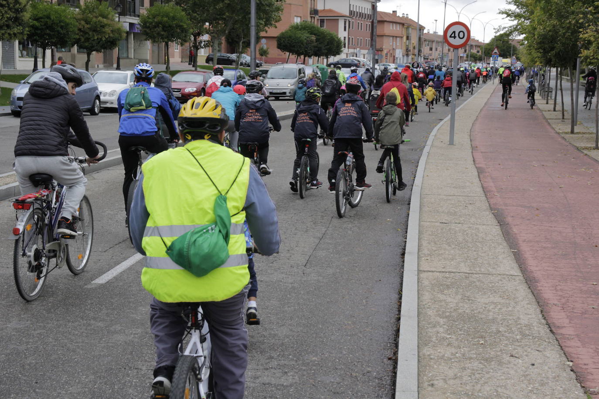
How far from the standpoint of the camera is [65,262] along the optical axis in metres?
6.28

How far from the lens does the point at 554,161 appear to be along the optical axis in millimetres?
15547

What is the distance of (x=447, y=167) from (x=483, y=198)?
3.51 meters

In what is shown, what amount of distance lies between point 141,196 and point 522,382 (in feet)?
8.63

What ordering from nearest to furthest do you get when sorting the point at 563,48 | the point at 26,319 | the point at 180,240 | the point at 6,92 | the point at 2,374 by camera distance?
the point at 180,240 → the point at 2,374 → the point at 26,319 → the point at 563,48 → the point at 6,92

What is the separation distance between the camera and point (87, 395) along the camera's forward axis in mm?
4141

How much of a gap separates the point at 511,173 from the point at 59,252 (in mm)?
9771

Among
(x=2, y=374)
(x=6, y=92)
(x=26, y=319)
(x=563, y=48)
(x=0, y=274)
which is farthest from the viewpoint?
(x=6, y=92)

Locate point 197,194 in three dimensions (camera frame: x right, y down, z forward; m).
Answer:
(-0.42, -0.02, 2.93)

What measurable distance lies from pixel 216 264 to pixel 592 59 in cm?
1558

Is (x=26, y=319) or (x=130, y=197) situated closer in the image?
(x=26, y=319)

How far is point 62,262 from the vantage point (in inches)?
244

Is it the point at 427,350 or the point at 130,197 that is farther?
the point at 130,197

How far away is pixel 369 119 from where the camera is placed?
9.55 metres

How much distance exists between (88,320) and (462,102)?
3657 centimetres

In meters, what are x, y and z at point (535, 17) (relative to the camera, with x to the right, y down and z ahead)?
(9.75, -7.53, 29.11)

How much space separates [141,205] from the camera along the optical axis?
10.5ft

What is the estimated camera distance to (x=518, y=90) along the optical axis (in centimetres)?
5709

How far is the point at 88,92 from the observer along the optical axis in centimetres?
2348

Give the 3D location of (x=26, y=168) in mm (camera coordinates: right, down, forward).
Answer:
(-2197, -251, 5668)

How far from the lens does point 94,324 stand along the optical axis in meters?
5.31

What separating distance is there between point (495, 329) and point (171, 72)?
5021 centimetres

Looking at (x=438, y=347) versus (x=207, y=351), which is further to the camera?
(x=438, y=347)
